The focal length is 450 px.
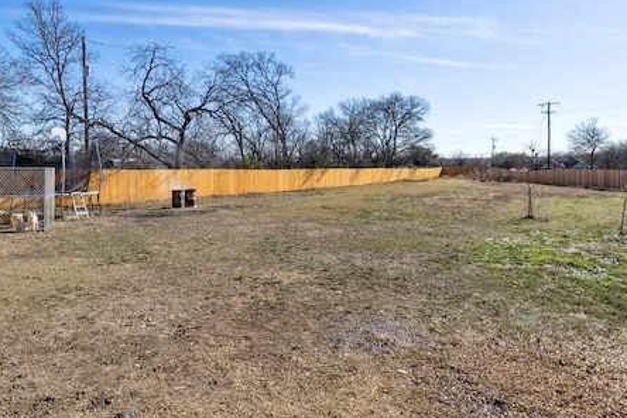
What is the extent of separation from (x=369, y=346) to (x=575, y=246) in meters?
7.08

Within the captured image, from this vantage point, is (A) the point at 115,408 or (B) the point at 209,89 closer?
(A) the point at 115,408

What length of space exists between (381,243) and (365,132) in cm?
5134

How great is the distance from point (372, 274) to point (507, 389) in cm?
363

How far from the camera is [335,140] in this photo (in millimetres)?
55244

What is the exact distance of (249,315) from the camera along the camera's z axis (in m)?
4.80

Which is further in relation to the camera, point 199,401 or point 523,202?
point 523,202

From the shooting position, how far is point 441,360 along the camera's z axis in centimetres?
368

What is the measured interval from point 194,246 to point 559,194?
23.8 meters

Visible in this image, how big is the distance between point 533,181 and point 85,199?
40.3 m

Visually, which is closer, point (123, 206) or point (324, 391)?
point (324, 391)

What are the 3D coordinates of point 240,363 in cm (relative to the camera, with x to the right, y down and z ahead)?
(-57, 119, 357)

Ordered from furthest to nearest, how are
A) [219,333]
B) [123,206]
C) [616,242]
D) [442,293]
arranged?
[123,206], [616,242], [442,293], [219,333]

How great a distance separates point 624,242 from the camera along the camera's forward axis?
9751mm

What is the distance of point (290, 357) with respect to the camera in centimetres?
370

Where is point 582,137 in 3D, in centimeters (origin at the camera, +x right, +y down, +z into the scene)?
(4286, -1151, 7253)

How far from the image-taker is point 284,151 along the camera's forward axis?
39.1 meters

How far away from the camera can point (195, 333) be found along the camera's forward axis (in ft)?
13.9

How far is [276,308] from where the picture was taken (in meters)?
5.06

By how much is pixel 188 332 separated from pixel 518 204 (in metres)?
18.2

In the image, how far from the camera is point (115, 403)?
2.92m

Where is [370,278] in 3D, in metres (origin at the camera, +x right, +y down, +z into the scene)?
(0.81, 0.98, 6.54)

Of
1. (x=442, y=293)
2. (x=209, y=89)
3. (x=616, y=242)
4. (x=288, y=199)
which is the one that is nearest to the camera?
(x=442, y=293)
